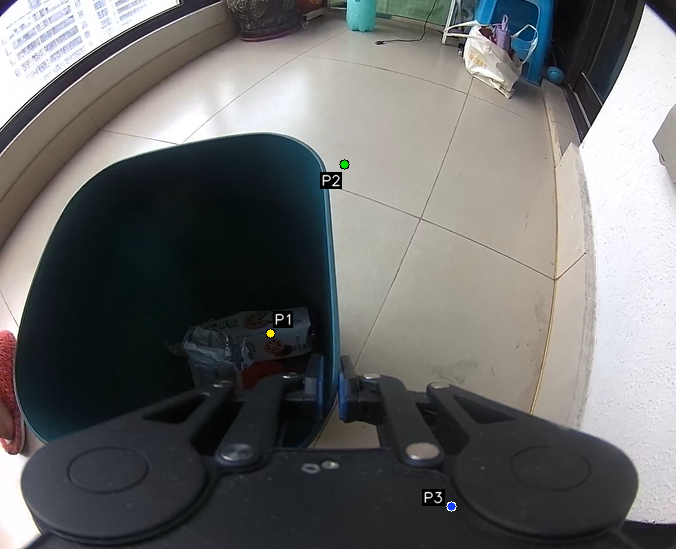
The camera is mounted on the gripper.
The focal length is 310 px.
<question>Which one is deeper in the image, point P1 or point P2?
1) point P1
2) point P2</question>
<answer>2) point P2</answer>
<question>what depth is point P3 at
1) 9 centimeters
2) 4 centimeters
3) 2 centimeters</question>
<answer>2) 4 centimeters</answer>
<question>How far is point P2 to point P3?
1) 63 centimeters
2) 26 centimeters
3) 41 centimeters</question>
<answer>1) 63 centimeters</answer>
